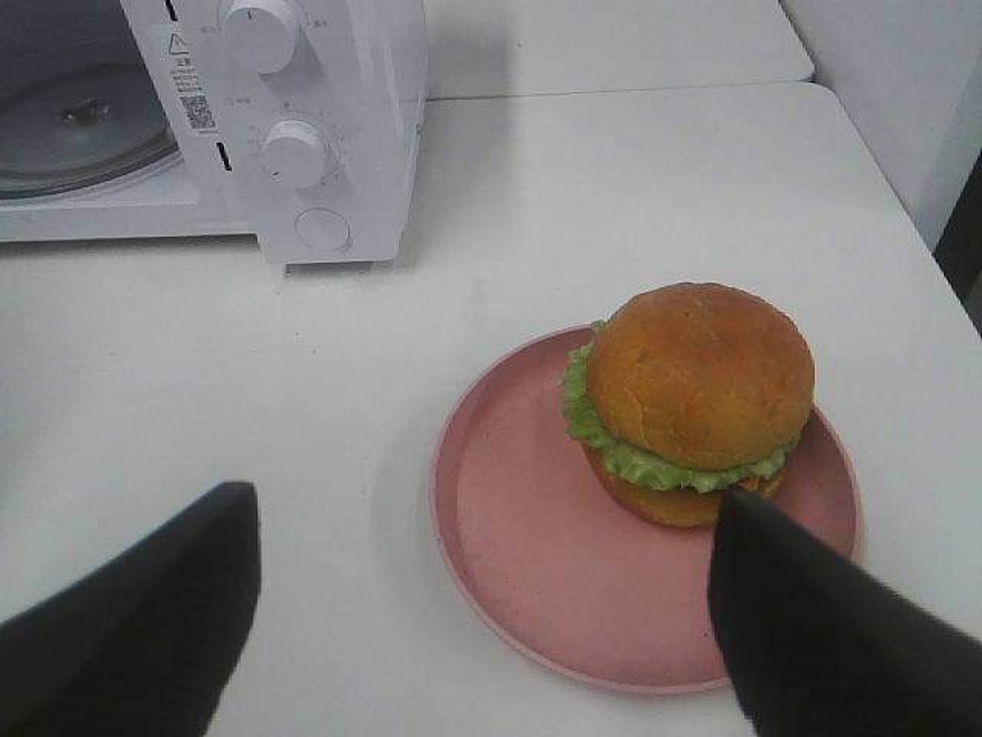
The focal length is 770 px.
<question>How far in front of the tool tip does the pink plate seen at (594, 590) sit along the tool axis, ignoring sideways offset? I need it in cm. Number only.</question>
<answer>20</answer>
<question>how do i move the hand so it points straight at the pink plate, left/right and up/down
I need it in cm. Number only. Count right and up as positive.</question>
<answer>(+5, -17)</answer>
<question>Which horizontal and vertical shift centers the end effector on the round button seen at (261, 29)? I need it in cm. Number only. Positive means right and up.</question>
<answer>(-11, +8)</answer>
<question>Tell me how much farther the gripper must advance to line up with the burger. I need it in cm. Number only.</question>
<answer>20</answer>
